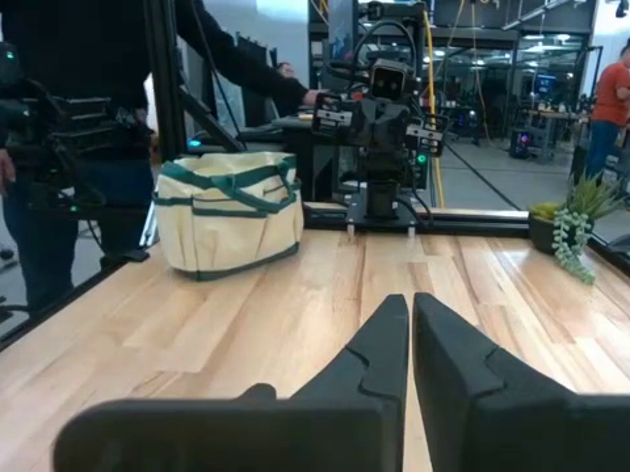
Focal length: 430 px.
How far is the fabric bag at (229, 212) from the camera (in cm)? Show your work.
Actual size ≈ 15.4 cm
Endpoints: (220, 154), (238, 270)
Size in pixels = √((238 - 220)² + (270 - 154)²) = 117 px
Depth = focal length × actual size / size in pixels = 430 × 15.4 / 117 = 56.6 cm
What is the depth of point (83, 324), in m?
0.449
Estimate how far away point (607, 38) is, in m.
5.368
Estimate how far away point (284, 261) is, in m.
0.631
